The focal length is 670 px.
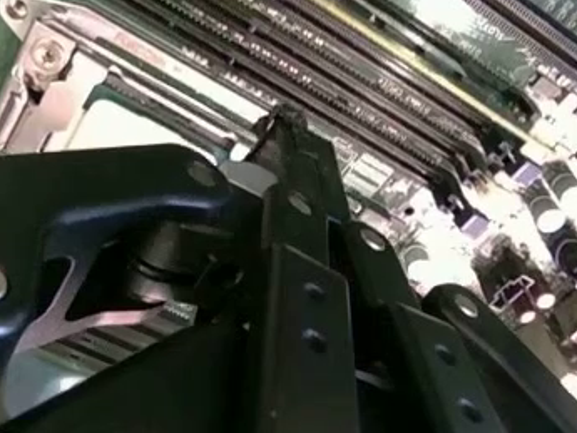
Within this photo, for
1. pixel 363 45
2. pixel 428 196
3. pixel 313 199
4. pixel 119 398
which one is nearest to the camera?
pixel 119 398

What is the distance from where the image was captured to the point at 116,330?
23.2 cm

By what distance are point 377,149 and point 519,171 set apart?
38mm

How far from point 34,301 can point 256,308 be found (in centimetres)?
3.0

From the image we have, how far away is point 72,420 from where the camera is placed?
0.07 m

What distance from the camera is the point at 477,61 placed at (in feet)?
0.59

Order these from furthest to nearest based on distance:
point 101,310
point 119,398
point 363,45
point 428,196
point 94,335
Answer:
point 94,335 > point 428,196 > point 363,45 > point 101,310 > point 119,398

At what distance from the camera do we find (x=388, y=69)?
0.18 meters

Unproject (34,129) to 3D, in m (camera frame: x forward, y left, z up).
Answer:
(0.179, 0.070, 0.024)

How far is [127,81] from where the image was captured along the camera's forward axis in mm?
173

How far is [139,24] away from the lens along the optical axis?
16.8 cm

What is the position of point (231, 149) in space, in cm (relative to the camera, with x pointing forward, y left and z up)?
(18.6, 1.6, 1.9)

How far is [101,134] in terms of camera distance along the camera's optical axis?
18.0 centimetres

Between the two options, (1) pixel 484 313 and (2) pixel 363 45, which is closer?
(1) pixel 484 313

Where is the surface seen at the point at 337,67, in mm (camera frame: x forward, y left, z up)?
(177, -13, 40)

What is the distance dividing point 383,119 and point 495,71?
0.03 m

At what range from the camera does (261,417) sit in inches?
2.77

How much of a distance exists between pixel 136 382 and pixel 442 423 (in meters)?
0.04

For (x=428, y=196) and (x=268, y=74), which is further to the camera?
(x=428, y=196)

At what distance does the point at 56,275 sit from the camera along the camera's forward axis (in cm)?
9.5

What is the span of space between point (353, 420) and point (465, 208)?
123mm

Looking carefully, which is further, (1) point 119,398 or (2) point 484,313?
(2) point 484,313

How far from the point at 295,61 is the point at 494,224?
8.6 cm
